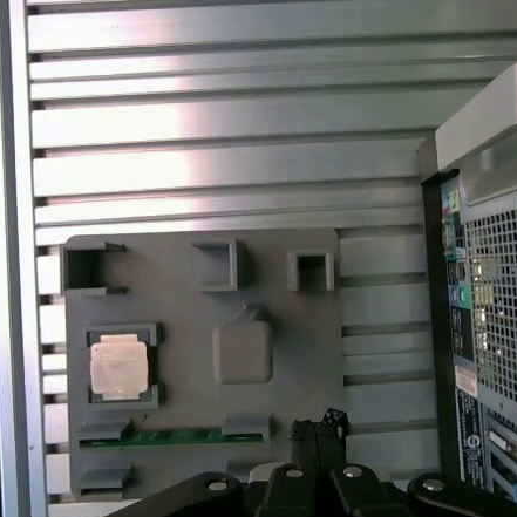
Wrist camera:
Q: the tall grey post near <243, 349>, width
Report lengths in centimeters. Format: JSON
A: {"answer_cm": 2.9}
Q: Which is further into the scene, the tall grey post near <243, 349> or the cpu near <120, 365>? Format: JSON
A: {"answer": "cpu"}
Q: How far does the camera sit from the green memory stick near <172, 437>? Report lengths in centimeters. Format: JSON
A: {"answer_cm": 34.9}
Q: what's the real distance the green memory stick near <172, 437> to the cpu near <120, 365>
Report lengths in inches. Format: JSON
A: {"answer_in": 2.7}
